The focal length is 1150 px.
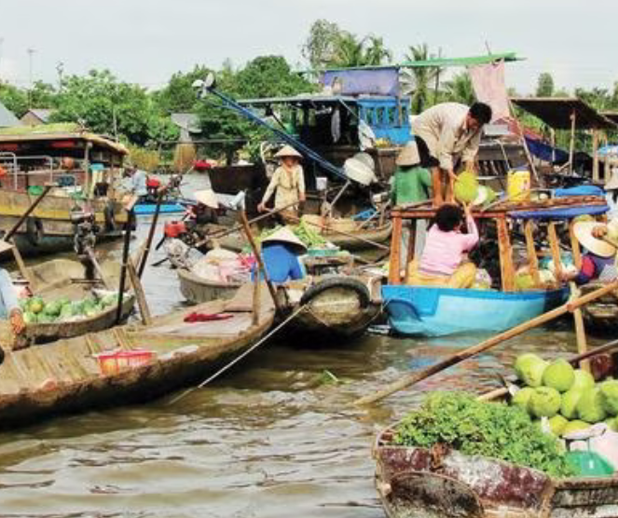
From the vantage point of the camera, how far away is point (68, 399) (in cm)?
713

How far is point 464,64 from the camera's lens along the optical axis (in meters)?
18.6

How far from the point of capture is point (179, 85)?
189ft

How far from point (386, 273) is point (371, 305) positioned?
1.78 m

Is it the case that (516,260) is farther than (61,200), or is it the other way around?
(61,200)

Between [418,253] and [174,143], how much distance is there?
30163 mm

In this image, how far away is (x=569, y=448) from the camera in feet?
17.2

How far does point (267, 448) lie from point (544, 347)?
14.2ft

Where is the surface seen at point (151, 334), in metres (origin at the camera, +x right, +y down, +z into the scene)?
(-1.24, 0.60, 9.02)

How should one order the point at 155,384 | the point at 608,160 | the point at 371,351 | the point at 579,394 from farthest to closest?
the point at 608,160
the point at 371,351
the point at 155,384
the point at 579,394

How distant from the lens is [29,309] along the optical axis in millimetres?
9674

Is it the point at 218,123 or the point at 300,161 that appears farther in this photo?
the point at 218,123

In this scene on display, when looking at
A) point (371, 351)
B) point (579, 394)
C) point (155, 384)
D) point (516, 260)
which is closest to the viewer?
point (579, 394)

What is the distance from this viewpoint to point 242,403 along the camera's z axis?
27.8 feet

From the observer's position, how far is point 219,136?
44635 millimetres

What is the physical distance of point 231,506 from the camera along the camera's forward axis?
6092 mm

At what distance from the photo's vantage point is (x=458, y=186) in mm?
10231

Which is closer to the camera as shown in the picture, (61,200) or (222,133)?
(61,200)

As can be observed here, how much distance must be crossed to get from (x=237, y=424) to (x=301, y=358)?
2.40 m

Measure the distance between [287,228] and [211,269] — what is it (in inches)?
65.3

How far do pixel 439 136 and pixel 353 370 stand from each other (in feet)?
8.09

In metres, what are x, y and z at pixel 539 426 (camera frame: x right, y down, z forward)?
(0.96, 0.70, 4.87)

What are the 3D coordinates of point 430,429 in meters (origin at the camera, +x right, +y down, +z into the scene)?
(0.48, 0.67, 4.55)
